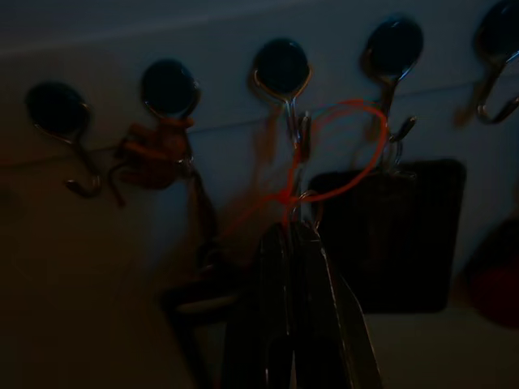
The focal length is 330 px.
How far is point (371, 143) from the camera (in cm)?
13.2
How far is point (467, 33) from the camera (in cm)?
11.3
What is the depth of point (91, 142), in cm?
12.2
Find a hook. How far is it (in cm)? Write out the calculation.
Location: (58, 111)
Opposite edges: (43, 83), (100, 191)
Size in pixels = sqrt((100 - 43)^2 + (191 - 83)^2) = 122 px
Physical size ≈ 4.3 cm
Depth = focal length * physical size / size in pixels = 330 * 4.3 / 122 = 11.6 cm
